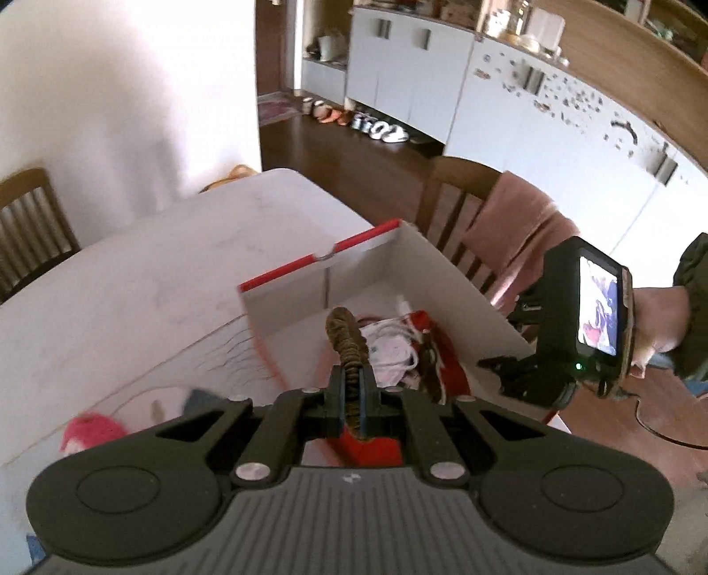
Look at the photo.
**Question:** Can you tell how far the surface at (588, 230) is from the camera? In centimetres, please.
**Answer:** Estimated at 149.3 centimetres.

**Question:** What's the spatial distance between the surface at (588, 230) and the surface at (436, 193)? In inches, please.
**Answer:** About 54.6 inches.

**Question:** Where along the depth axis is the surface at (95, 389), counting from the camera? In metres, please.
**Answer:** The depth is 0.324 metres.

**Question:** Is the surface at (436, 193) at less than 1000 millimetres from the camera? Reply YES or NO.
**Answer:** YES.

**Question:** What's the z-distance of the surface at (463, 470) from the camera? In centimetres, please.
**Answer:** Around 5.7 centimetres.

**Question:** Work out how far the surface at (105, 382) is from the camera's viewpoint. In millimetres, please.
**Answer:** About 333 millimetres from the camera.

